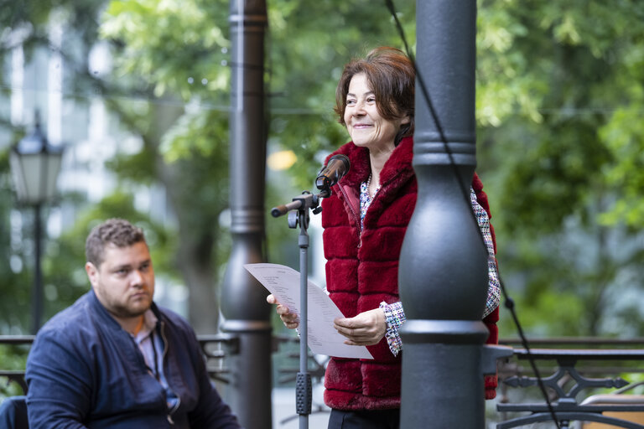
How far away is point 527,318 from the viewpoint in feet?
108

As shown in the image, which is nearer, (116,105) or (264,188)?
(264,188)

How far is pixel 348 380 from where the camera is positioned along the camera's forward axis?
18.1 ft

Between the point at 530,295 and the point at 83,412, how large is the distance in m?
27.1

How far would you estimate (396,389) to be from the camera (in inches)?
212

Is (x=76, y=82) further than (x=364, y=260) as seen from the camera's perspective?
Yes

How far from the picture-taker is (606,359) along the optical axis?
8.25 m

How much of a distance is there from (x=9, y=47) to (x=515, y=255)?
67.6ft

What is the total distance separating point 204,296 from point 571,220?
7.84 metres

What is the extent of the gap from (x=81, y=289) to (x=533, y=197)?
11746 mm

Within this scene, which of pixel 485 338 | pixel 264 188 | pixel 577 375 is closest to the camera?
pixel 485 338

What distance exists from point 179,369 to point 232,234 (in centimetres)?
318

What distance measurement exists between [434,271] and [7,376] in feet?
16.6

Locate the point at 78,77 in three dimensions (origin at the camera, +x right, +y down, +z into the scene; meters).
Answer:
(-1.66, -0.93, 13.56)

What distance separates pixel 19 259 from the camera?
1264 inches

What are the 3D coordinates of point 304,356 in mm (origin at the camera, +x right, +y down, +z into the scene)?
(-45, 375, 5246)

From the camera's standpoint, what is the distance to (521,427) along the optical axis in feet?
44.6

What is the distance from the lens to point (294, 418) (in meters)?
13.5

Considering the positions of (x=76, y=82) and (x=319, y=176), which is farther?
(x=76, y=82)

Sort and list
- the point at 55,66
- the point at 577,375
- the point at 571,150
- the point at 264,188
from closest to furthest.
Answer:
1. the point at 577,375
2. the point at 264,188
3. the point at 55,66
4. the point at 571,150

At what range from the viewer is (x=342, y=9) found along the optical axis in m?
15.6

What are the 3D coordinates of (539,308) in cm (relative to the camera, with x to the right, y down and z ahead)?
(361, 157, 3303)

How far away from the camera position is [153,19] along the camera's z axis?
15984mm
